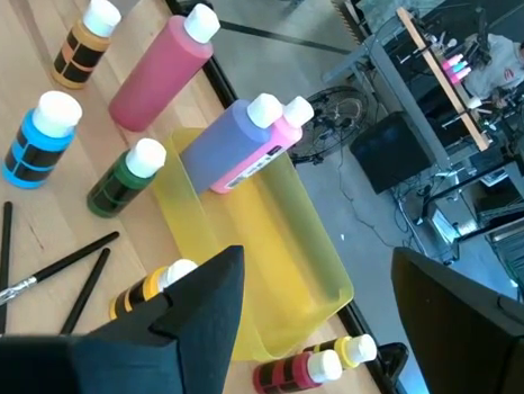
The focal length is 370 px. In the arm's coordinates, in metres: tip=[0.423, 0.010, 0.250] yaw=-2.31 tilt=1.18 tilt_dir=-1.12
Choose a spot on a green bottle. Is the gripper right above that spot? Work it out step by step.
Green bottle: at (128, 176)
Where the gripper would land: (54, 393)
Offset right in the picture ≈ -0.021 m, ignoring height (the point only appears right of the landing spot because of the viewpoint)
Offset up in the picture ≈ 0.152 m
Picture right, in the arm's axes = (cos(yaw), sin(yaw)) = (cos(-2.31), sin(-2.31)) = (-0.674, -0.739)
Picture up, in the arm's axes = (-sin(yaw), cos(yaw)) = (0.739, -0.674)
Move = offset right × picture right + offset up × picture up = -0.021 × (-0.674, -0.739) + 0.152 × (0.739, -0.674) = (0.126, -0.087) m
Goal = tip + move = (0.423, 0.010) + (0.126, -0.087) = (0.549, -0.077) m
Length of the move = √(0.126² + (-0.087)²) = 0.153 m
Lined up (within 0.02 m)? 0.153 ≥ 0.02, so no
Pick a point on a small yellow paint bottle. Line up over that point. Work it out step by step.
Small yellow paint bottle: at (153, 283)
Where the gripper would land: (54, 393)
Offset right in the picture ≈ 0.023 m
Offset up in the picture ≈ 0.068 m
Picture right, in the arm's axes = (cos(yaw), sin(yaw)) = (cos(-2.31), sin(-2.31)) = (-0.674, -0.739)
Picture up, in the arm's axes = (-sin(yaw), cos(yaw)) = (0.739, -0.674)
Move = offset right × picture right + offset up × picture up = 0.023 × (-0.674, -0.739) + 0.068 × (0.739, -0.674) = (0.035, -0.063) m
Goal = tip + move = (0.423, 0.010) + (0.035, -0.063) = (0.458, -0.053) m
Length of the move = √(0.035² + (-0.063)²) = 0.072 m
Lined up before the move (within 0.02 m)? 0.072 ≥ 0.02, so no
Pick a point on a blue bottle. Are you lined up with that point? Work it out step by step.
Blue bottle: at (46, 133)
Where the gripper would land: (54, 393)
Offset right in the picture ≈ -0.086 m
Offset up in the picture ≈ 0.148 m
Picture right, in the arm's axes = (cos(yaw), sin(yaw)) = (cos(-2.31), sin(-2.31)) = (-0.674, -0.739)
Picture up, in the arm's axes = (-sin(yaw), cos(yaw)) = (0.739, -0.674)
Move = offset right × picture right + offset up × picture up = -0.086 × (-0.674, -0.739) + 0.148 × (0.739, -0.674) = (0.167, -0.036) m
Goal = tip + move = (0.423, 0.010) + (0.167, -0.036) = (0.590, -0.026) m
Length of the move = √(0.167² + (-0.036)²) = 0.171 m
Lined up (within 0.02 m)? 0.171 ≥ 0.02, so no
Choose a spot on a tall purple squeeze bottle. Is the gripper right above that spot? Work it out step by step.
Tall purple squeeze bottle: at (236, 135)
Where the gripper would land: (54, 393)
Offset right in the picture ≈ 0.047 m
Offset up in the picture ≈ 0.211 m
Picture right, in the arm's axes = (cos(yaw), sin(yaw)) = (cos(-2.31), sin(-2.31)) = (-0.674, -0.739)
Picture up, in the arm's axes = (-sin(yaw), cos(yaw)) = (0.739, -0.674)
Move = offset right × picture right + offset up × picture up = 0.047 × (-0.674, -0.739) + 0.211 × (0.739, -0.674) = (0.124, -0.177) m
Goal = tip + move = (0.423, 0.010) + (0.124, -0.177) = (0.547, -0.167) m
Length of the move = √(0.124² + (-0.177)²) = 0.216 m
Lined up (within 0.02 m)? 0.216 ≥ 0.02, so no
